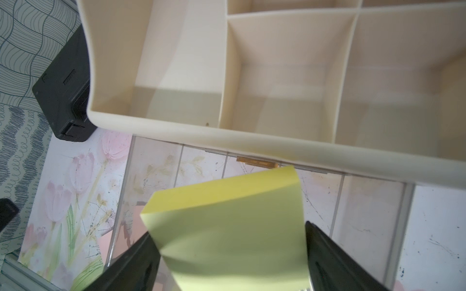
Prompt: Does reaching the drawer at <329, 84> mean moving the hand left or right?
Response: Right.

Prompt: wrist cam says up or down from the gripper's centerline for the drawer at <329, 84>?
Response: Up.

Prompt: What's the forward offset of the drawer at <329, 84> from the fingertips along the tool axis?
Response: Roughly 1.0in.

